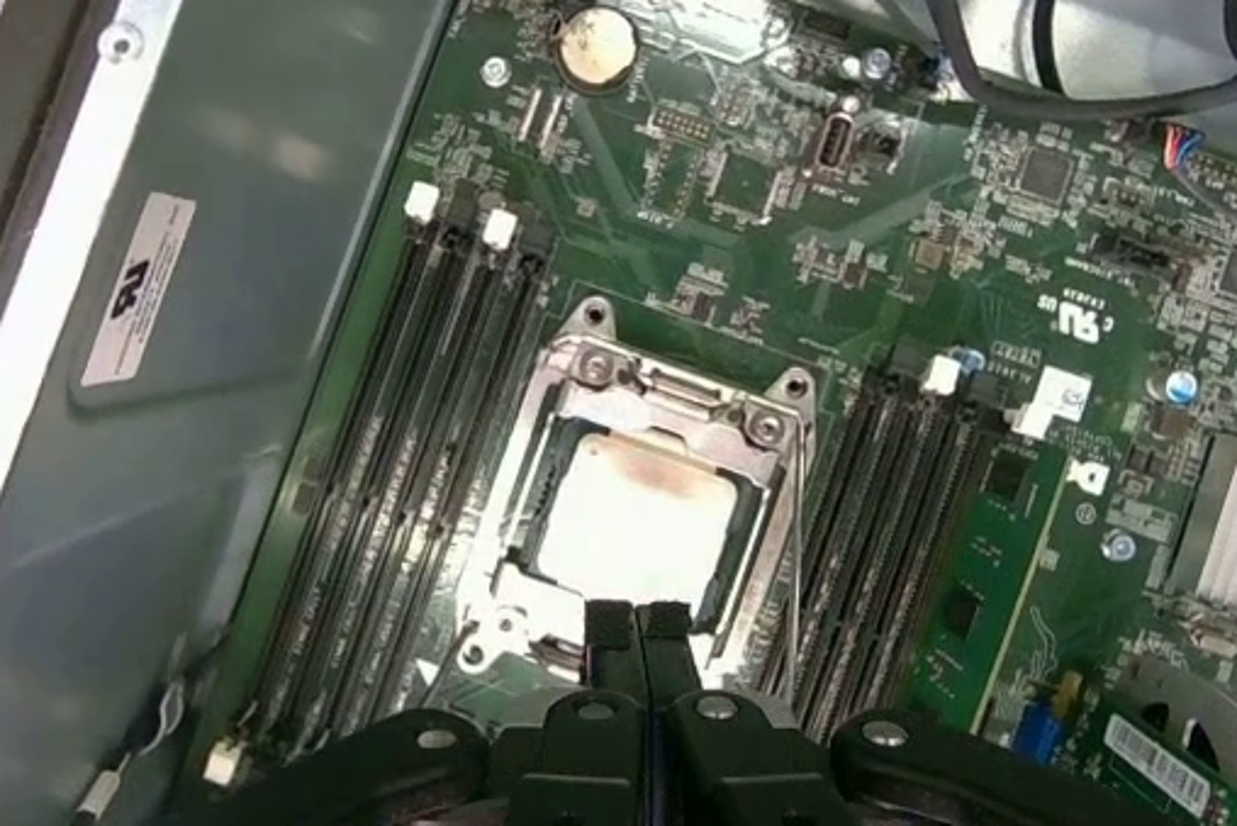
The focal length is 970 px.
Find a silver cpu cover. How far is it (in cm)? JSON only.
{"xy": [648, 478], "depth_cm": 24.4}
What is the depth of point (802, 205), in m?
0.254
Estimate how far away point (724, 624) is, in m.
0.247
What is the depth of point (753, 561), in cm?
24.8
